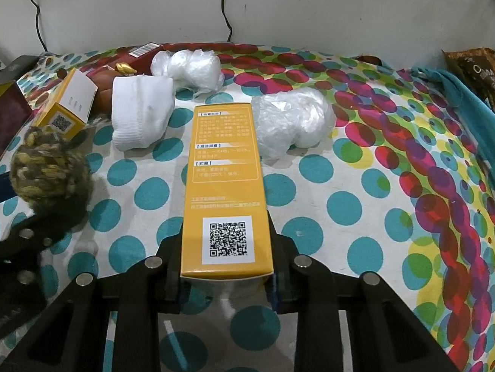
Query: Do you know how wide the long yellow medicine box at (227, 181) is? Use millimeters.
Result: Around 30mm across.
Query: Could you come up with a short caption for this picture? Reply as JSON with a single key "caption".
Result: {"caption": "A black gripper at a yellow box with a QR code, above a colorful dotted tablecloth"}
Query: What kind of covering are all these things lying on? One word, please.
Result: Tablecloth
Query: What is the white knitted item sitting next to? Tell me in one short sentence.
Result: The white knitted item is next to a crumpled clear plastic bundle.
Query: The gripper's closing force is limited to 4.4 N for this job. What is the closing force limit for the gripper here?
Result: 4.4 N
